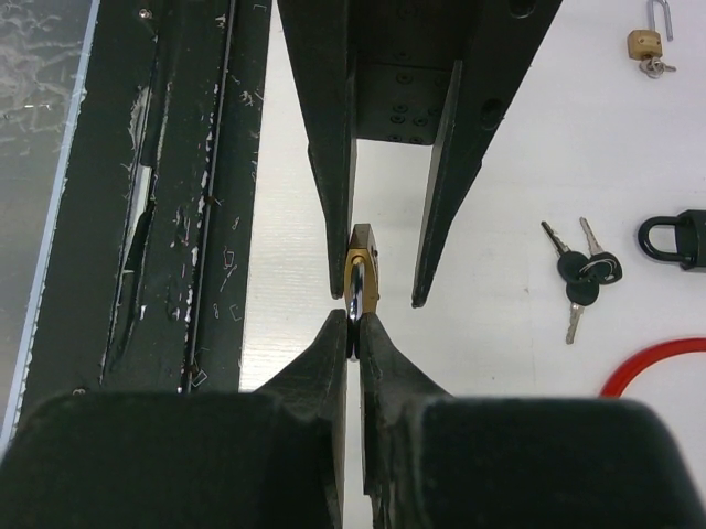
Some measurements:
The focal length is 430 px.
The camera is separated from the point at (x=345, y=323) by 13 cm.
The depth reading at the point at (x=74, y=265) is 35 cm.
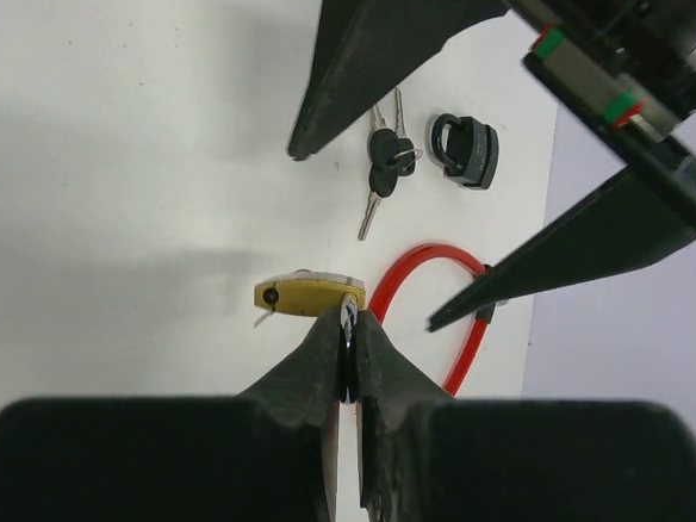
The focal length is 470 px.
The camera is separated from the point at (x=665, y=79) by 10 cm.
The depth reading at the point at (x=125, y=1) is 19 cm.
